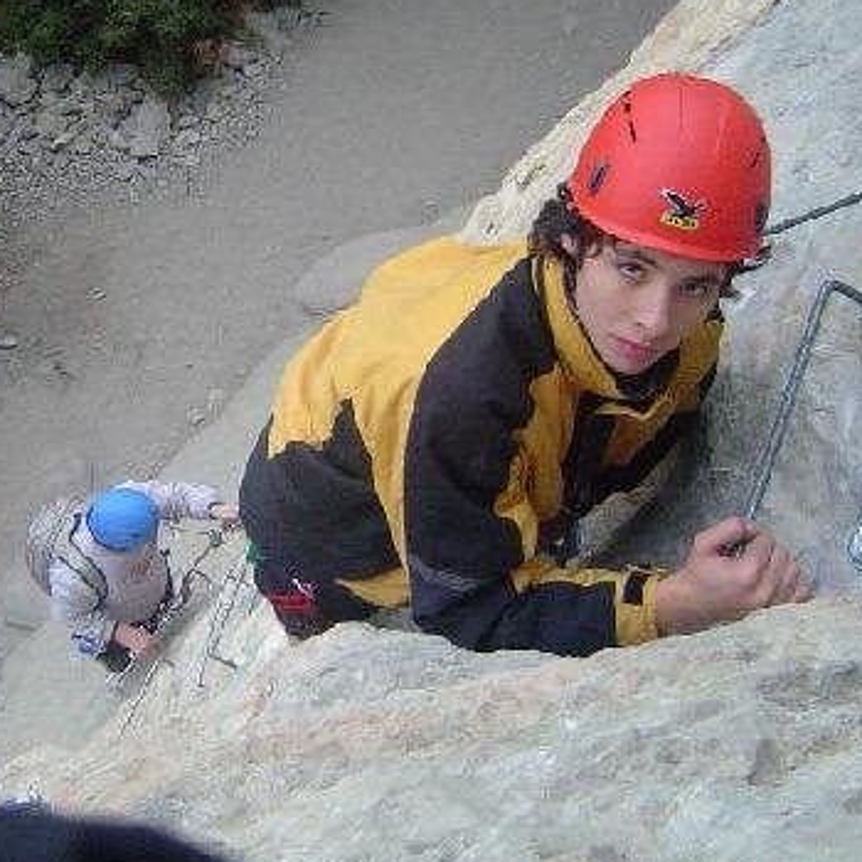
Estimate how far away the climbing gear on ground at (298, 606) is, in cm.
444.9
